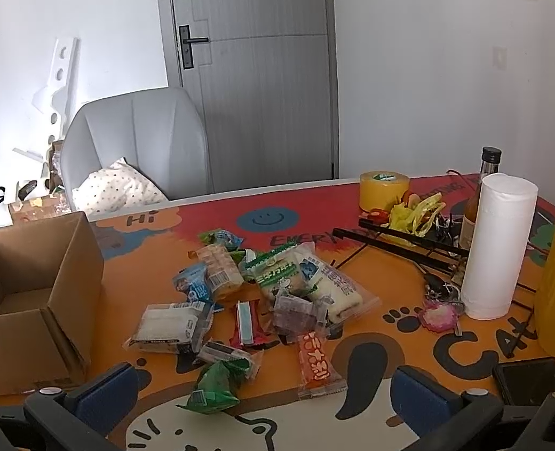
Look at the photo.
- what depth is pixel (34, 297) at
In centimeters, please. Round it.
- I'd estimate 46 cm.
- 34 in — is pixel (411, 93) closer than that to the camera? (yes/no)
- No
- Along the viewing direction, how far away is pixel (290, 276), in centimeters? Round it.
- Maybe 42 cm.
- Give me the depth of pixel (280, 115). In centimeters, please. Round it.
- It's about 214 cm away.
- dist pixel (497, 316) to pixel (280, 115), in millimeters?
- Looks like 1910 mm.
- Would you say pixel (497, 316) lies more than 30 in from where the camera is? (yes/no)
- No
